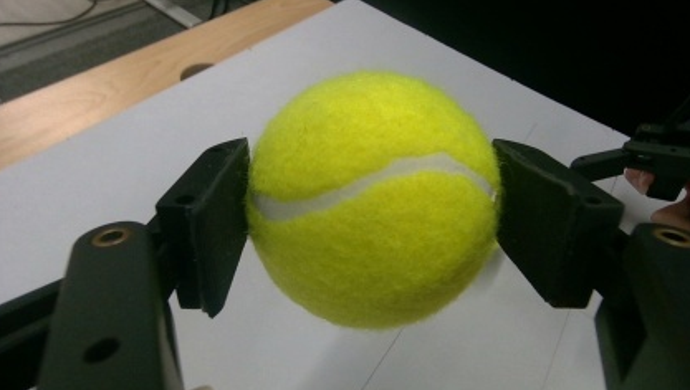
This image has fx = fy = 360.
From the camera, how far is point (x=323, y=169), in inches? 2.5 in
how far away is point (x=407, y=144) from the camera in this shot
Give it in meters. 0.063 m
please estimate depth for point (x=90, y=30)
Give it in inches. 59.0 in
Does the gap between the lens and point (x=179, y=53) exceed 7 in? yes
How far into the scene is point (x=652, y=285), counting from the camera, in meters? 0.060 m
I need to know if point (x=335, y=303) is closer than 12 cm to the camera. yes
